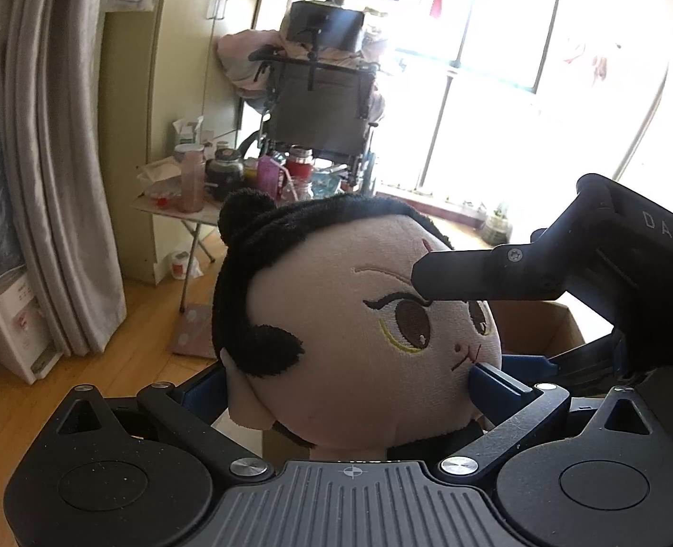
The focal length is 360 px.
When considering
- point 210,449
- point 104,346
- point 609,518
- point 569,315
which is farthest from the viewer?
point 104,346

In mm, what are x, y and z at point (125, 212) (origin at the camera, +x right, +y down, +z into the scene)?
(-818, -238, 1196)

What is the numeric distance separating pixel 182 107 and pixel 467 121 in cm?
185.4

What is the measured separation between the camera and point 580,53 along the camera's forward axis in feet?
4.514

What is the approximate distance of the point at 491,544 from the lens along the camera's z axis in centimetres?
3.9

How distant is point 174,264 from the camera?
1.400 m

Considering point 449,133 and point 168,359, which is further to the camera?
point 449,133

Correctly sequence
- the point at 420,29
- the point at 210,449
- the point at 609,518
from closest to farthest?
the point at 609,518 < the point at 210,449 < the point at 420,29

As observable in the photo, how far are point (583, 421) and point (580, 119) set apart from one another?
2.009 meters

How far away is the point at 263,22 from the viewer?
1.425 meters

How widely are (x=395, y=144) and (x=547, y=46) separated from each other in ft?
4.451

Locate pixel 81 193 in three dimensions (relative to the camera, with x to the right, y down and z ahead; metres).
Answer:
(-0.726, -0.228, 0.804)

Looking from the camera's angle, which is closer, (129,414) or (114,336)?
(129,414)

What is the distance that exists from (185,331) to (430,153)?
196.6 cm

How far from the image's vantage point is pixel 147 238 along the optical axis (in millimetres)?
1250

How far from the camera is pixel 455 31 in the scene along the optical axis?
6.199 feet

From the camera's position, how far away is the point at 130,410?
0.285 feet

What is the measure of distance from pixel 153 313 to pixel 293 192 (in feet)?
2.491

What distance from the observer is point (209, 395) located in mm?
116

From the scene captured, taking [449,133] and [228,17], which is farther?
[449,133]

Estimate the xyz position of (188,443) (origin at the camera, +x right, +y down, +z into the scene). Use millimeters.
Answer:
(-35, 39, 71)

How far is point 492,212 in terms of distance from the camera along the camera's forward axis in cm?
230.9
